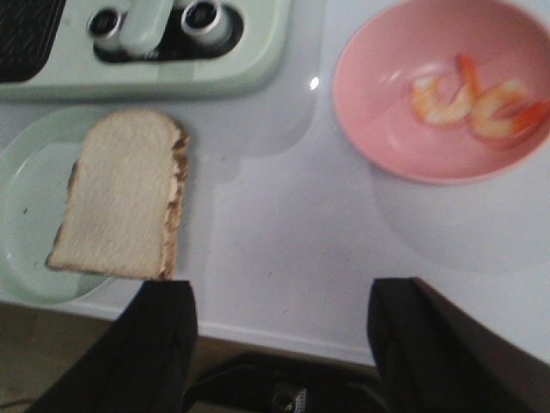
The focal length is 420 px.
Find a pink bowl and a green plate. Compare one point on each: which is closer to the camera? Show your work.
Pink bowl: pixel (415, 39), depth ≈ 29.6 cm
Green plate: pixel (37, 161), depth ≈ 41.7 cm
Compare the depths: 29.6 < 41.7
Closer: pink bowl
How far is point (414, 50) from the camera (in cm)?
30.1
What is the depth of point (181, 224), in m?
0.357
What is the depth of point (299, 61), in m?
0.361
